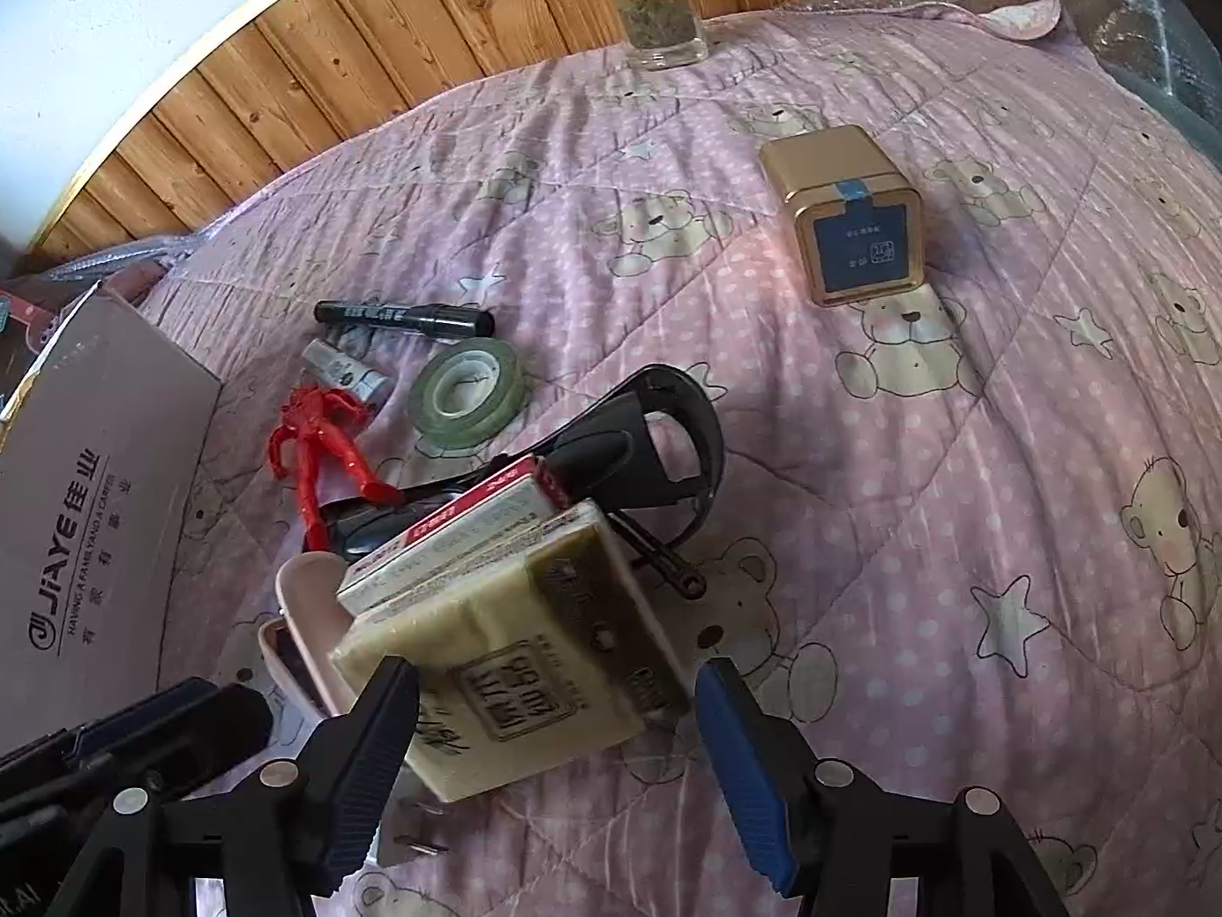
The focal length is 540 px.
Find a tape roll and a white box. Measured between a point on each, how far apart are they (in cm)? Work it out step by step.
Tape roll: at (469, 390), depth: about 21.3 cm
White box: at (122, 462), depth: about 22.6 cm
Gap across the image: about 20.4 cm
Depth gap = 22.6 - 21.3 = 1.3 cm
Total distance = sqrt(gap across the image^2 + depth gap^2) = sqrt(20.4^2 + 1.3^2) = 20.4 cm
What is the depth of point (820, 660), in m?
0.13
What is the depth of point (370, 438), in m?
0.22
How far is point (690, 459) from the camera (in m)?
0.16
